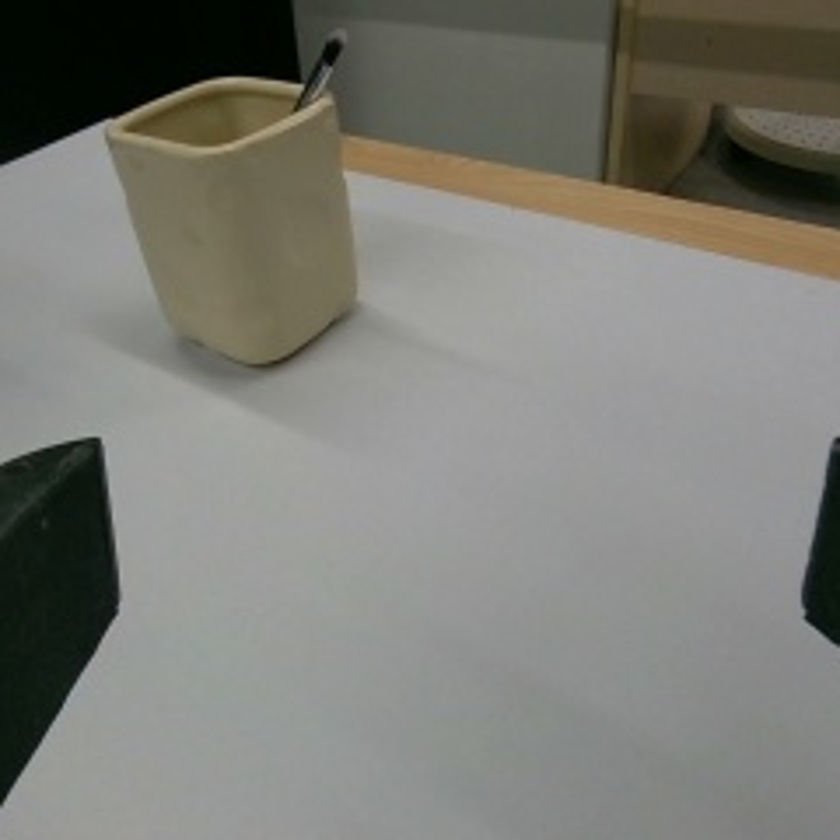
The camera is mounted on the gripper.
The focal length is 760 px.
**Question:** The cup — how wide is it in reality?
**Answer:** approximately 9.5 cm

**Question:** Give an estimate of the overall length of the cup.
**Answer:** approximately 13.4 cm

